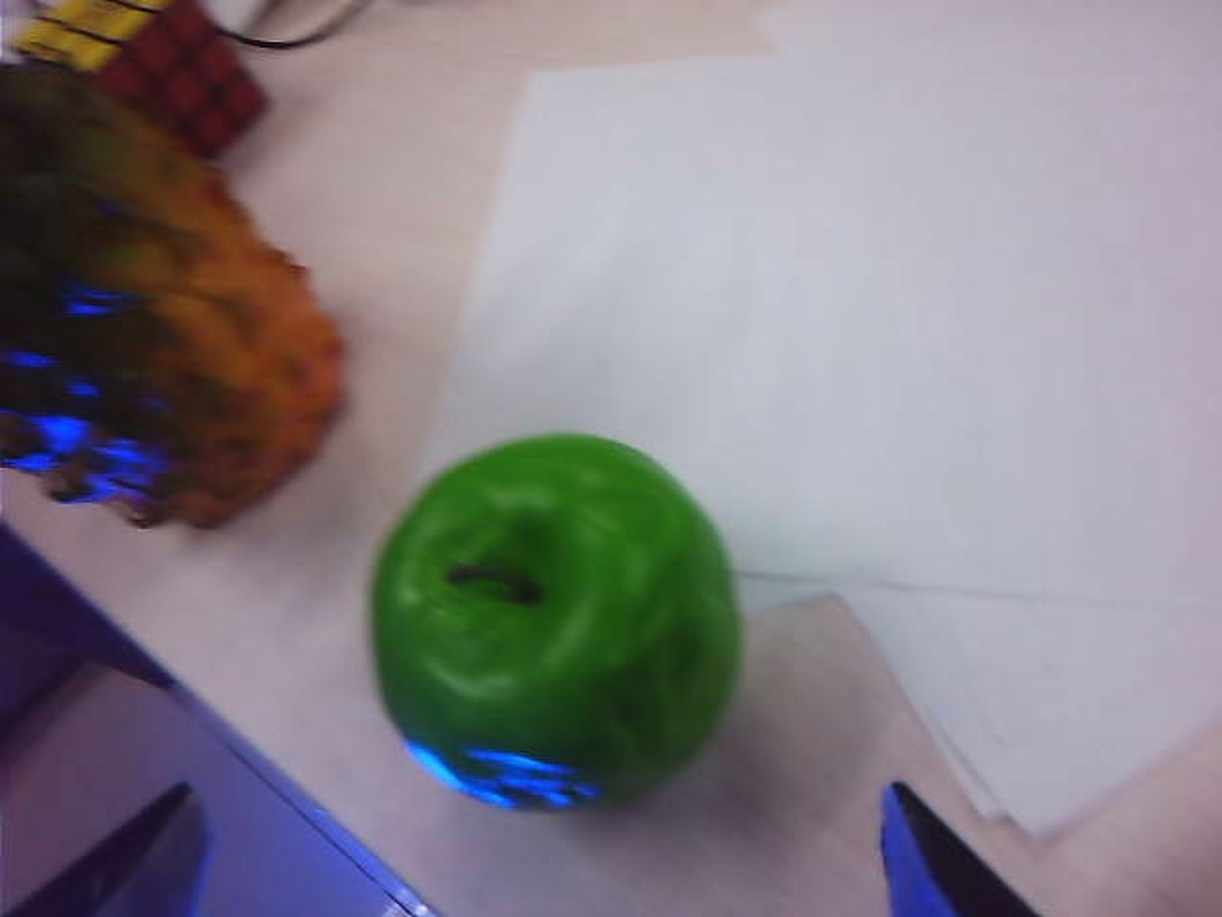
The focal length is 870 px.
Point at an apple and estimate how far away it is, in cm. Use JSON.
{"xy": [554, 614], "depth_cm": 16.5}
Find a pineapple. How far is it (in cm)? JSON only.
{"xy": [172, 365], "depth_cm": 21.5}
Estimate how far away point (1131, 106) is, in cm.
27.9
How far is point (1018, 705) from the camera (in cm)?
19.9
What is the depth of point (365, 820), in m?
0.222
